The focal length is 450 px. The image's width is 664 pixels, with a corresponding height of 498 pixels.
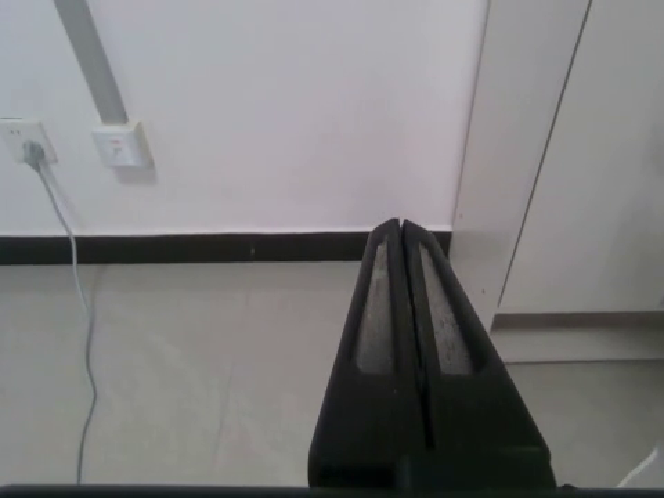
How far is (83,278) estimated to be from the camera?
0.844 metres

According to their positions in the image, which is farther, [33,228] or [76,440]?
[33,228]

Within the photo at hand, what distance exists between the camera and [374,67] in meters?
0.651

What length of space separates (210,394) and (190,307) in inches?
6.81

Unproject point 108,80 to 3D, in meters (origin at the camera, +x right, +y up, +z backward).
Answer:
(-0.318, 0.240, -0.660)

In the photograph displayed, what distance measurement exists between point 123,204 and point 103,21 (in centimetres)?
29.0

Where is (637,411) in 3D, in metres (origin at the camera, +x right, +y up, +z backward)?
(0.476, -0.254, -0.658)

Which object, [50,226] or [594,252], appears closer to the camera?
[594,252]

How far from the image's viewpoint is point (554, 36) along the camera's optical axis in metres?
0.414

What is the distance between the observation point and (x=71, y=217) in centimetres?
80.9

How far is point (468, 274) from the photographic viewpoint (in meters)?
0.722

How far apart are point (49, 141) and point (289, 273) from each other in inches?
17.17

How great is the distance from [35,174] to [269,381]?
506 mm

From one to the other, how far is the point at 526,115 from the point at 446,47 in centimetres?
21.1

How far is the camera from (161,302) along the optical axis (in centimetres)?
80.5

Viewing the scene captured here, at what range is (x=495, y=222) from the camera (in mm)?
592

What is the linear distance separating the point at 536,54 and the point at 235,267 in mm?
613

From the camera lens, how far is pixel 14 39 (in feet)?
2.079

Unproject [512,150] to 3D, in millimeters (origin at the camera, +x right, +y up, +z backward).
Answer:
(217, 119, -527)

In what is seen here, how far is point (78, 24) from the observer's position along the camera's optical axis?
0.612 meters
